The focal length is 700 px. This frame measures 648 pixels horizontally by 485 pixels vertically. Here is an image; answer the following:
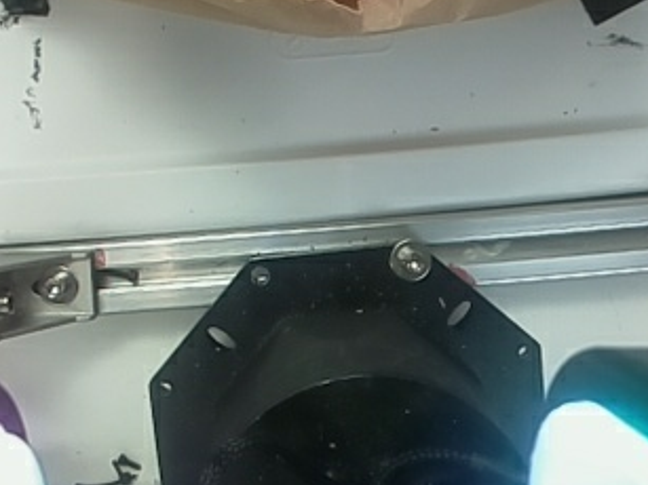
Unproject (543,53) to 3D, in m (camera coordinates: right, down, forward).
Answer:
(0.092, -0.078, 0.290)

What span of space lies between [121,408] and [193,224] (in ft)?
0.264

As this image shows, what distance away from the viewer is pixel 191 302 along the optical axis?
28.0cm

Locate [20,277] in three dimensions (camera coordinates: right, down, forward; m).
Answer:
(-0.119, 0.015, 0.267)

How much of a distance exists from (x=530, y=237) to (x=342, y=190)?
80mm

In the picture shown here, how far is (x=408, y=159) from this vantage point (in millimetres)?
285

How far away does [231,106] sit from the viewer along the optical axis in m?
0.280

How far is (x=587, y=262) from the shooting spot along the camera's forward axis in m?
0.295

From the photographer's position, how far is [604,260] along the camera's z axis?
295 mm

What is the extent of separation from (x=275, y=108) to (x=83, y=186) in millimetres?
84

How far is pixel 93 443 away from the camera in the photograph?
28.3cm

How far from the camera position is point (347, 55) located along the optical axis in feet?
0.929

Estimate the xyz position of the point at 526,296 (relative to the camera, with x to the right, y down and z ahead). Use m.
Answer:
(0.083, 0.022, 0.294)

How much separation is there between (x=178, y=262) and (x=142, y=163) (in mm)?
43

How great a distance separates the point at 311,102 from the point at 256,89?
23mm

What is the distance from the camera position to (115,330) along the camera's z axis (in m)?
0.283

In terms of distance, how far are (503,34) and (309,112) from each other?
0.286 feet

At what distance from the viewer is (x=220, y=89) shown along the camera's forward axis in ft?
0.915
